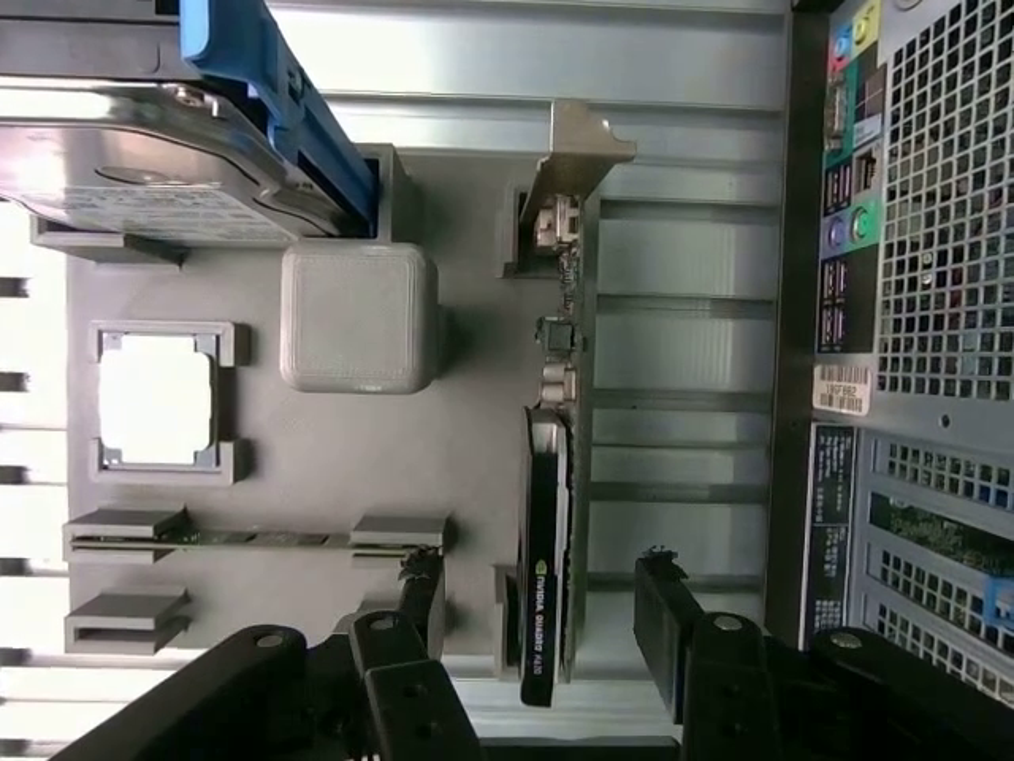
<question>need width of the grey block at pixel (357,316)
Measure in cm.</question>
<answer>2.9 centimeters, roughly.</answer>
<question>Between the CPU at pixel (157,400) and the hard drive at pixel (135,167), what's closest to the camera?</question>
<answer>The nearer one is the hard drive.</answer>
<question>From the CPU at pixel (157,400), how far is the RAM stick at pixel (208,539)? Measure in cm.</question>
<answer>Best guess: 5.8 centimeters.</answer>
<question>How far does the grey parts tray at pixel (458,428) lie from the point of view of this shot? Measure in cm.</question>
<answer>Depth: 26.0 centimeters.</answer>
